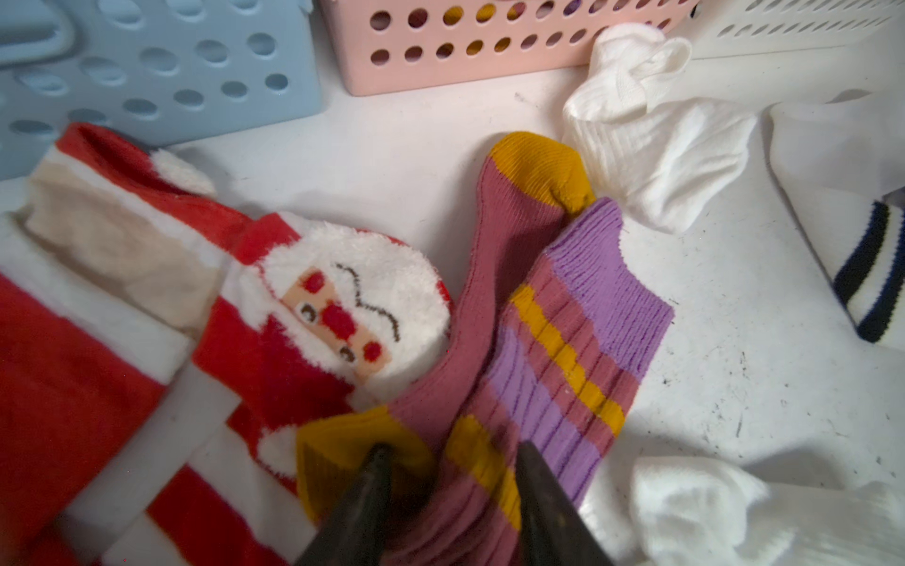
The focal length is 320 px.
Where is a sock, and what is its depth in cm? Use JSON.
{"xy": [661, 156], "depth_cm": 13.6}
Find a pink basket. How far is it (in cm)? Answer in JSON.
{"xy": [403, 44], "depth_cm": 13.1}
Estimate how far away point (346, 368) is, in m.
0.093
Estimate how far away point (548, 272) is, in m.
0.122
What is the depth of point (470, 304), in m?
0.100
